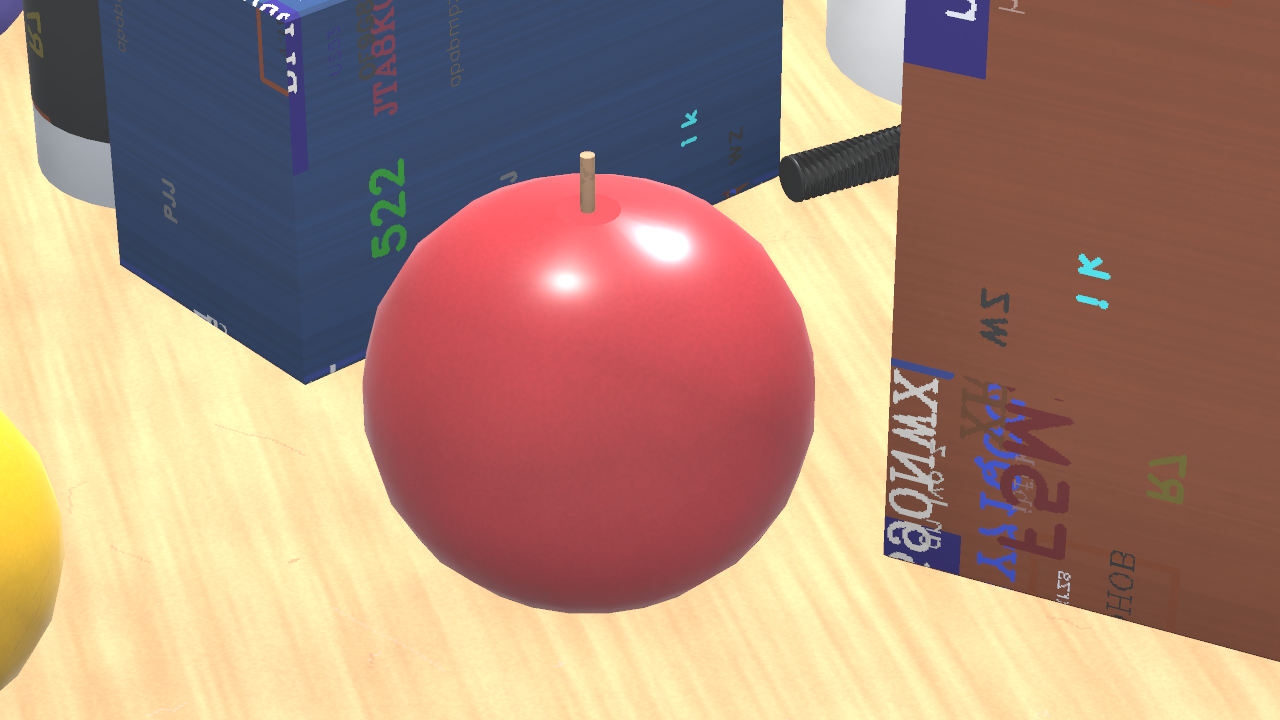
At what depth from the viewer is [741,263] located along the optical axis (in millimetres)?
622

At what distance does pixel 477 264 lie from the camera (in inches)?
24.24

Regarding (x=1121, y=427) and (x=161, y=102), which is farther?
(x=161, y=102)

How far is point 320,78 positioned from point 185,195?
0.166ft

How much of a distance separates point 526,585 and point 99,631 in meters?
0.076

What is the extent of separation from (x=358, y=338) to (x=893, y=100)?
150 millimetres

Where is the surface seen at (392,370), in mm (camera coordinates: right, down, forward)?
(-40, 2, 620)

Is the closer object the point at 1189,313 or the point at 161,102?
the point at 1189,313

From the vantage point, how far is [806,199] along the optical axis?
76.2 cm

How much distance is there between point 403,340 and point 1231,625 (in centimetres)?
14.6

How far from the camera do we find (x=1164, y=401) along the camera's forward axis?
0.618 metres

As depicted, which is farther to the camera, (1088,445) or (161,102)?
(161,102)

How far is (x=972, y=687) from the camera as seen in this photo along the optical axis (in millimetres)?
628

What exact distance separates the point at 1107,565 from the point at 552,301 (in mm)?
108

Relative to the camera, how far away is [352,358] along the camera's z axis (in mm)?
713

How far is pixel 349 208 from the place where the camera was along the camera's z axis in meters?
0.697

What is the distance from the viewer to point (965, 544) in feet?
2.134

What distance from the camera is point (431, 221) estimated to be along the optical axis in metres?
0.713

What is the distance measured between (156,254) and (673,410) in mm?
164

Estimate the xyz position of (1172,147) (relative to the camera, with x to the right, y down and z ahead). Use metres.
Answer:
(0.083, -0.033, 0.595)

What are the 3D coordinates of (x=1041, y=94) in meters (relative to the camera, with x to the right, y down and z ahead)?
(0.064, -0.042, 0.601)
